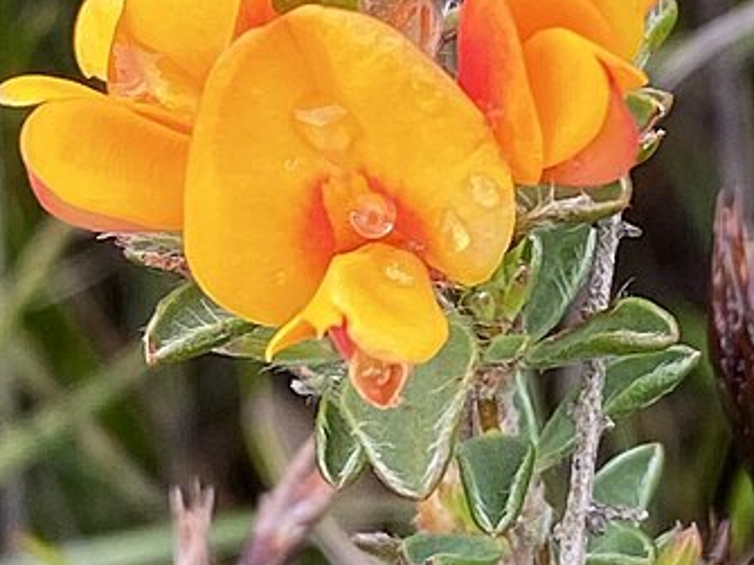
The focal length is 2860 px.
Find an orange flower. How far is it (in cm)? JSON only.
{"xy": [343, 190], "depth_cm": 10.3}
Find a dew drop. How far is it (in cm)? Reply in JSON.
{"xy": [325, 127], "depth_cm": 10.3}
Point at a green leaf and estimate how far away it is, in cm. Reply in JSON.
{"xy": [417, 419], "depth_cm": 10.3}
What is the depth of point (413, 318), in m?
0.10
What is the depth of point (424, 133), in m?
0.10
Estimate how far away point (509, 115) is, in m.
0.10
